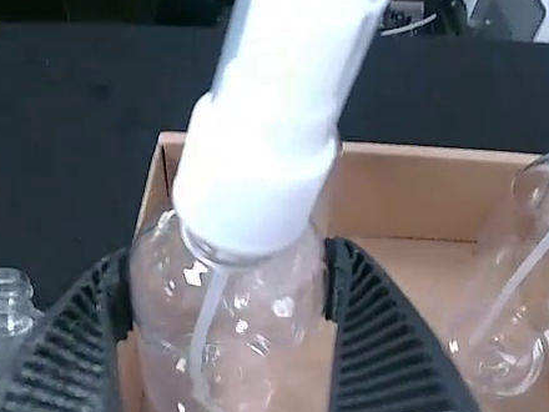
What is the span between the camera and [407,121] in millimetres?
307

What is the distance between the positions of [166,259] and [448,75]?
0.856 feet

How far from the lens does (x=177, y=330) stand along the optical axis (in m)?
0.13

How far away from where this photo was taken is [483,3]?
1.44 metres

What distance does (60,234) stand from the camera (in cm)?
24.7

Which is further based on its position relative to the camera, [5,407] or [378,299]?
[378,299]

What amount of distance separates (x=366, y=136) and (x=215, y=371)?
18.9 centimetres

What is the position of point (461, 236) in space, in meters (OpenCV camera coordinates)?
(0.080, 0.013, 0.248)

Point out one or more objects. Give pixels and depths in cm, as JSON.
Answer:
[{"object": "capped bottle", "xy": [236, 149], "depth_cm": 9.6}, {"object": "cardboard box", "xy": [411, 191], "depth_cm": 23.0}]

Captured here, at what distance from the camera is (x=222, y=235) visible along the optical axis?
106 mm

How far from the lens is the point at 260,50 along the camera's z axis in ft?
0.29

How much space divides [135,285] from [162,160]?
0.10 metres

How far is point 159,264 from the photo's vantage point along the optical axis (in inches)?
4.66

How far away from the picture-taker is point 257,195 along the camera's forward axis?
99 millimetres

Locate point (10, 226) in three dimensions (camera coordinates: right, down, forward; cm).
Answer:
(-11.7, 0.9, 24.8)

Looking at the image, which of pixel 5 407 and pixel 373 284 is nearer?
pixel 5 407

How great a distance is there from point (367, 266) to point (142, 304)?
0.160ft

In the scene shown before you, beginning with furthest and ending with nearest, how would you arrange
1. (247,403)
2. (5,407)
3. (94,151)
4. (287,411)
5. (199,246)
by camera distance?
1. (94,151)
2. (287,411)
3. (247,403)
4. (199,246)
5. (5,407)
